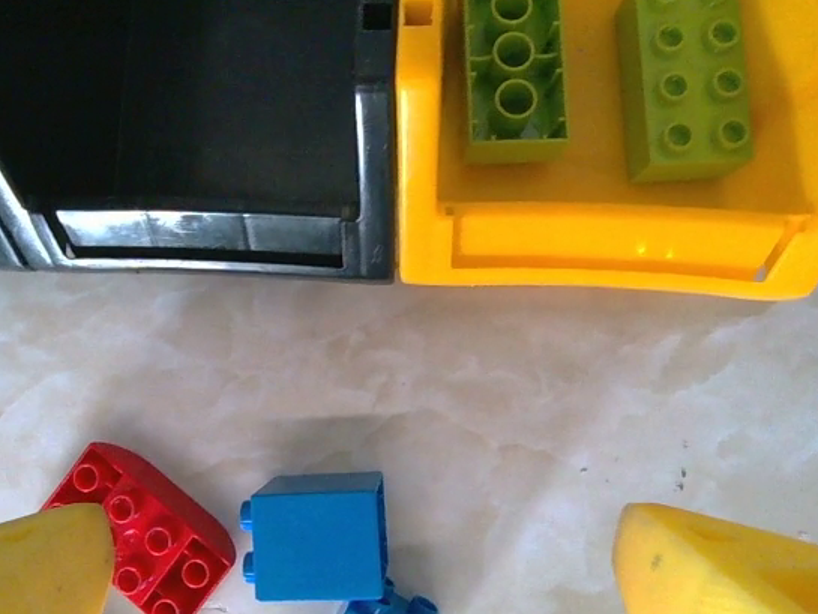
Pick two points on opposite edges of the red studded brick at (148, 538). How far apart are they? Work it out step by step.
Real span ≈ 6.1 cm
Opposite edges: (71, 468), (209, 593)
Span in pixels = sqrt((209 - 71)^2 + (593 - 468)^2) = 186 px
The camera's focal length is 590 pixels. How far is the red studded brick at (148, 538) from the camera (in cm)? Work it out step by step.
Depth = focal length * real span / span in pixels = 590 * 6.1 / 186 = 19.3 cm
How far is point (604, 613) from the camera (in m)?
0.20
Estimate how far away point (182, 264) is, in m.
0.19
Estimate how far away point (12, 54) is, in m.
0.17
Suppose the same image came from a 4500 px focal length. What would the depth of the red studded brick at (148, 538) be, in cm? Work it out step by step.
Depth = focal length * real span / span in pixels = 4500 * 6.1 / 186 = 147.6 cm
